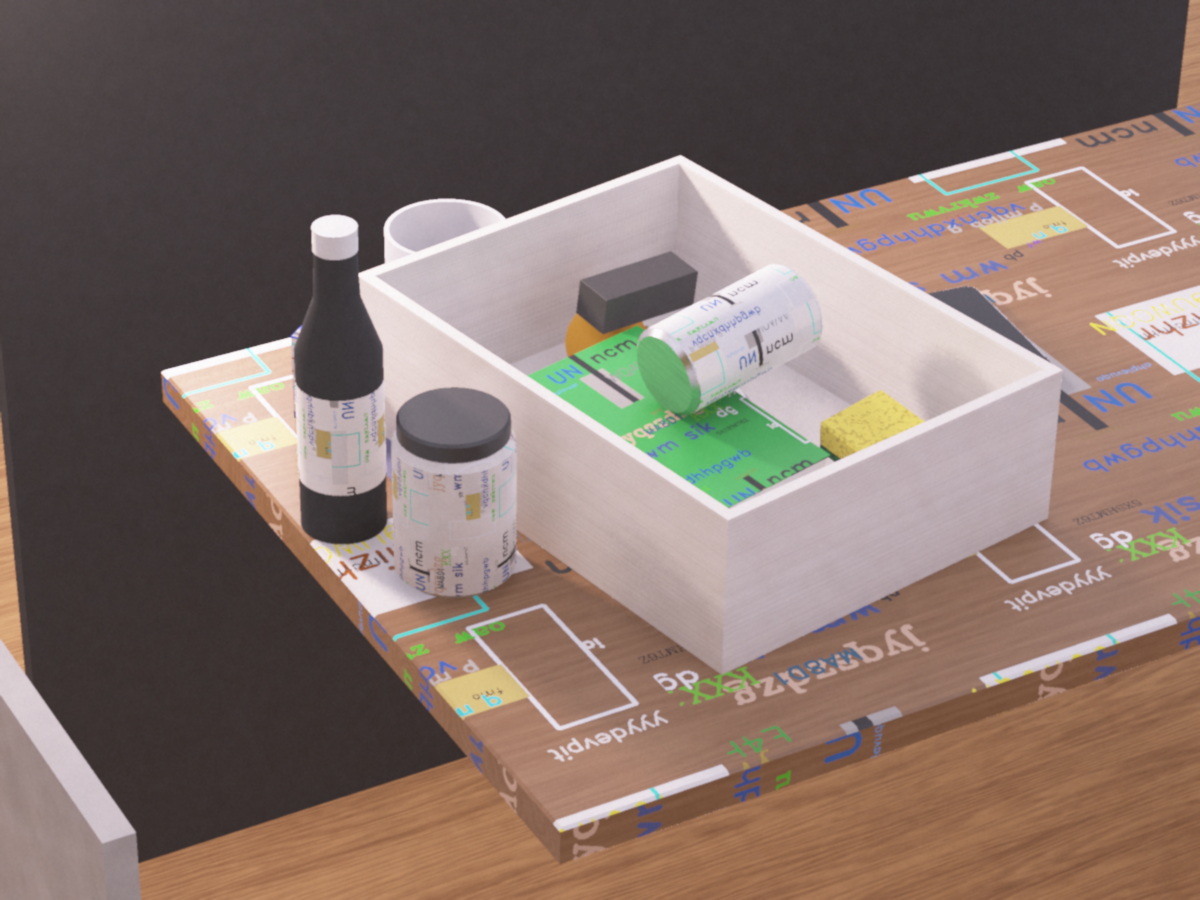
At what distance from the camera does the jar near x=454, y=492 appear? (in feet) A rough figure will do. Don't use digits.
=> Seven feet
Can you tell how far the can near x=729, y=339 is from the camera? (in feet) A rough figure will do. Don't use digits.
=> Eight feet
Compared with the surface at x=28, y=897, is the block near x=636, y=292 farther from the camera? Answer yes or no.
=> Yes
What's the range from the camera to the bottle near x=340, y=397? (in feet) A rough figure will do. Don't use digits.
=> Seven feet
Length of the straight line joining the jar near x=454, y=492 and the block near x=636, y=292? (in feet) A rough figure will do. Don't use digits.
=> One foot
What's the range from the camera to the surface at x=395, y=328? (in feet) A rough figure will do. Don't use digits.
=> Eight feet
